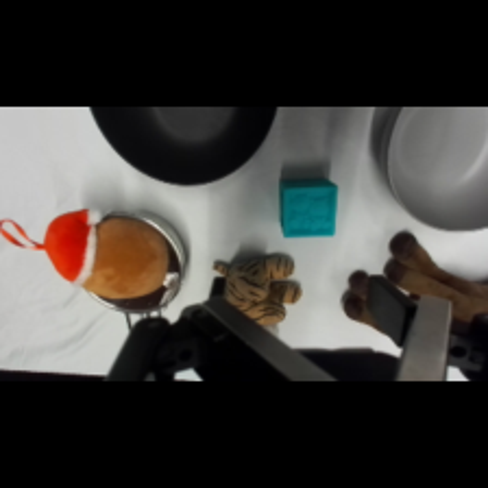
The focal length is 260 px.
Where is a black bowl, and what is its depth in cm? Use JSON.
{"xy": [184, 140], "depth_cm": 30.6}
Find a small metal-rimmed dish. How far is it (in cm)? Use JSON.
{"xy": [173, 242], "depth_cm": 30.7}
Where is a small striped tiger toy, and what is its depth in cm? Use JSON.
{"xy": [258, 286], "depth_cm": 30.8}
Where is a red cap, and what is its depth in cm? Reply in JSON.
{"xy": [66, 247], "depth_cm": 26.2}
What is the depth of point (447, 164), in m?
0.309
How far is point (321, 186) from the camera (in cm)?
28.4
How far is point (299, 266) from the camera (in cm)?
36.4
